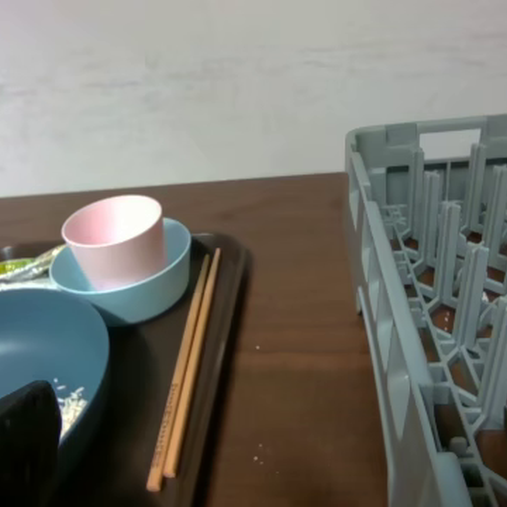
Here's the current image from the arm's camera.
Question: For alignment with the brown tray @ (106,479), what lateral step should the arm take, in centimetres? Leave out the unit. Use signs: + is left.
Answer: +10.0

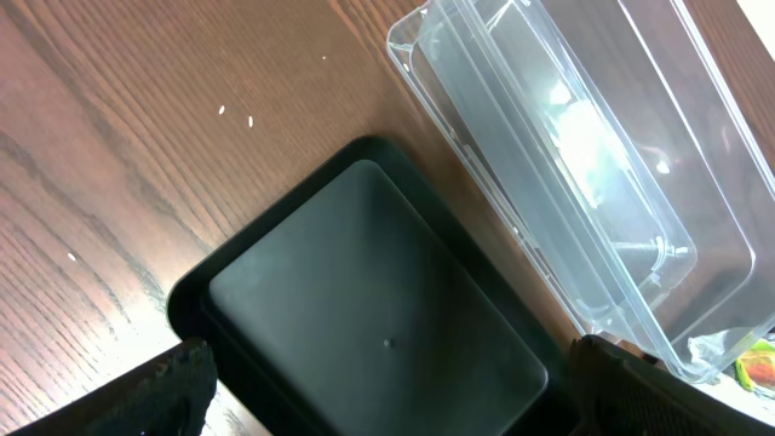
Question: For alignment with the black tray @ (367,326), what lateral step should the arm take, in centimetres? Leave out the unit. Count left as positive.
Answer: +1.7

